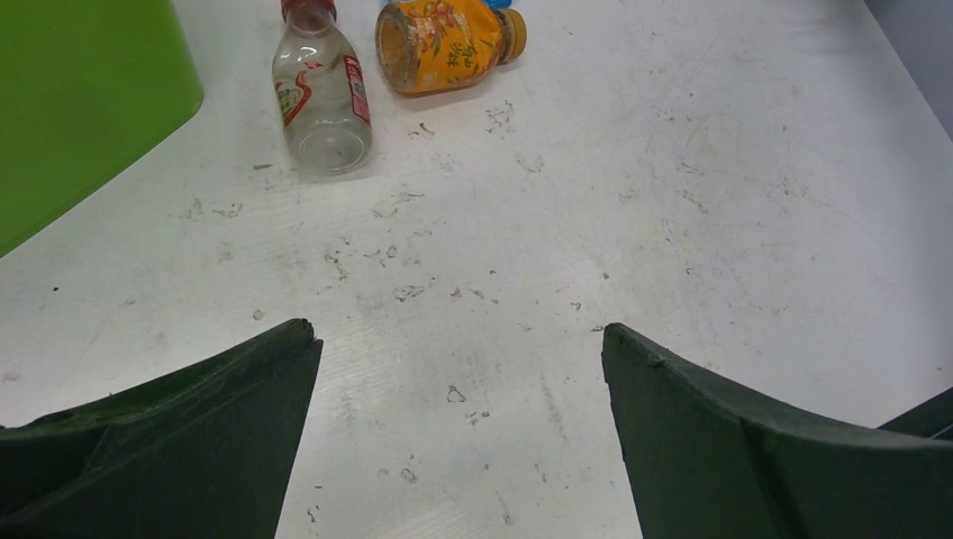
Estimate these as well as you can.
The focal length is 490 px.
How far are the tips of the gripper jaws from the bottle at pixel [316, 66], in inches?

10.2

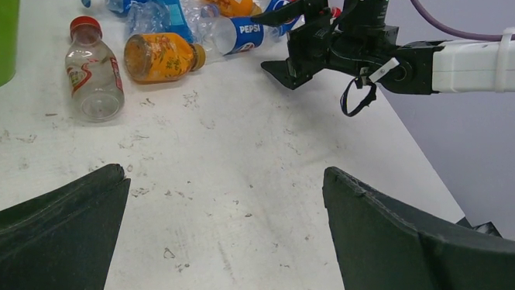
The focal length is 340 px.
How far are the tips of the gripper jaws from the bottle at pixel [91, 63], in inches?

12.5

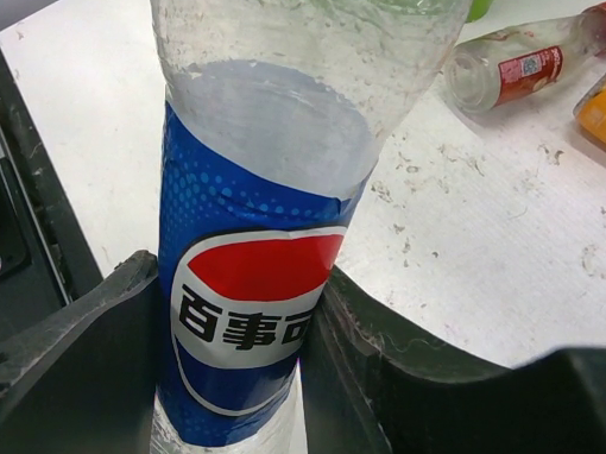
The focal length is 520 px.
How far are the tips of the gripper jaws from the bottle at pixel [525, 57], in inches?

13.5

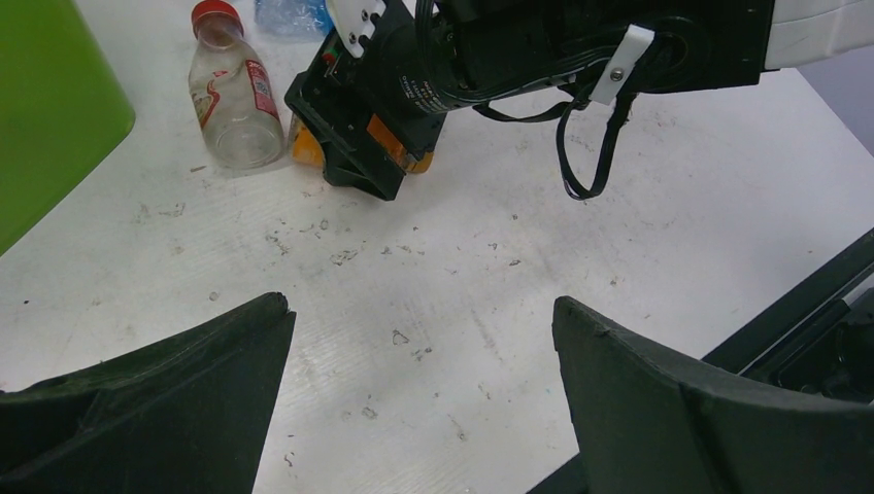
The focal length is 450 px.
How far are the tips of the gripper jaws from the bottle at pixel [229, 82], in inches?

11.1

